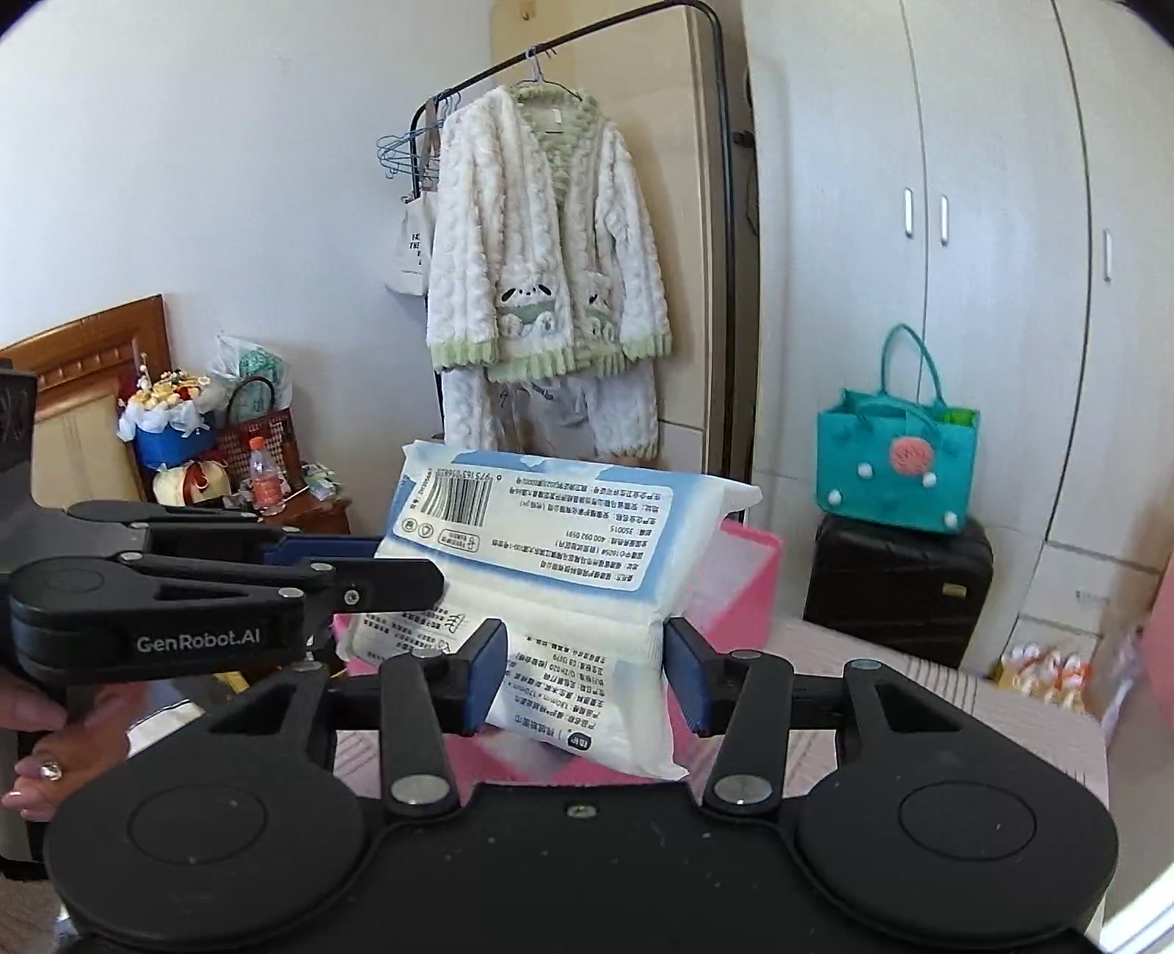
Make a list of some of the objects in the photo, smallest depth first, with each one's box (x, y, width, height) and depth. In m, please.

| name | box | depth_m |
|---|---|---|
| black suitcase | [803, 514, 191, 154] | 0.814 |
| teal felt bag | [816, 324, 164, 210] | 0.815 |
| white fluffy cardigan | [428, 84, 243, 298] | 0.975 |
| brown woven basket | [216, 376, 89, 115] | 1.145 |
| white tote bag | [387, 192, 49, 104] | 1.260 |

